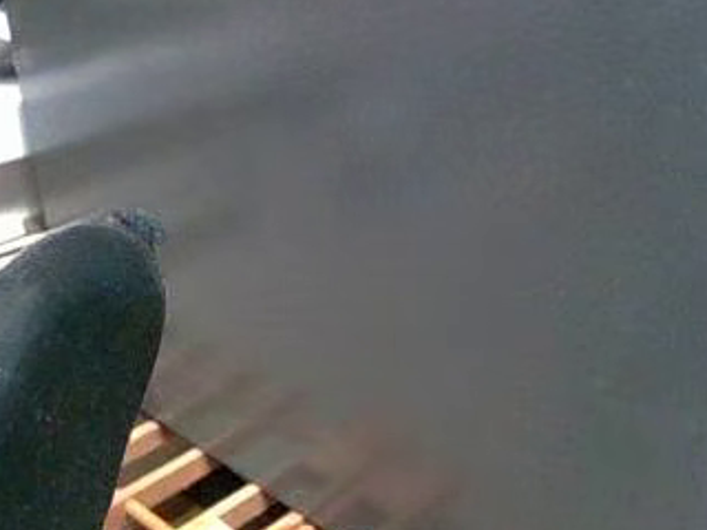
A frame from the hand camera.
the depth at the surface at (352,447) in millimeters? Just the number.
345
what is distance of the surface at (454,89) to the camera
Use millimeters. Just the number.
239
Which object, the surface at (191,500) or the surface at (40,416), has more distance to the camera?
surface at (191,500)
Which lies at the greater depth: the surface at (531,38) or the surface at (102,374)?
surface at (531,38)
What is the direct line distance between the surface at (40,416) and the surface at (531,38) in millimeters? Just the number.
174
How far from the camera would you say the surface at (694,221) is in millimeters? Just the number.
204
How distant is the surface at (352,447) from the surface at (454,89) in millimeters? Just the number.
158
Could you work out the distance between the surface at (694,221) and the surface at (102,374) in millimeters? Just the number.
158
